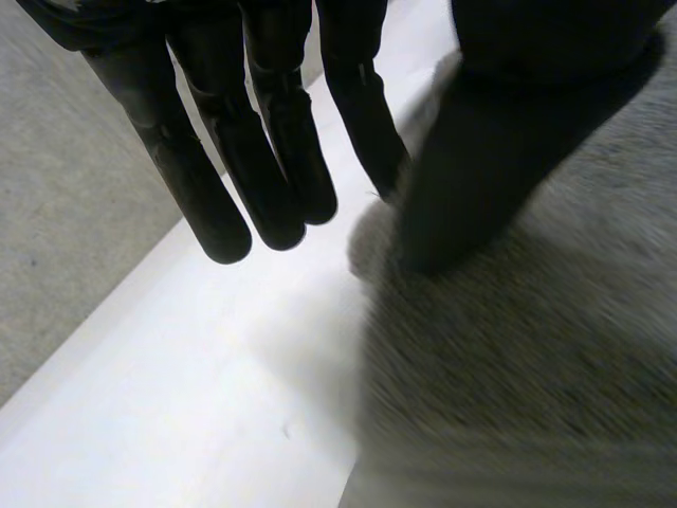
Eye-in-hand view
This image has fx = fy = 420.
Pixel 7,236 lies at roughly 538 millimetres from the camera.
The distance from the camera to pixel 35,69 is 534 millimetres.
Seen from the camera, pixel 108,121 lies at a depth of 587 millimetres.
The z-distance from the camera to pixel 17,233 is 543 millimetres.
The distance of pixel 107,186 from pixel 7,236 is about 136 millimetres.
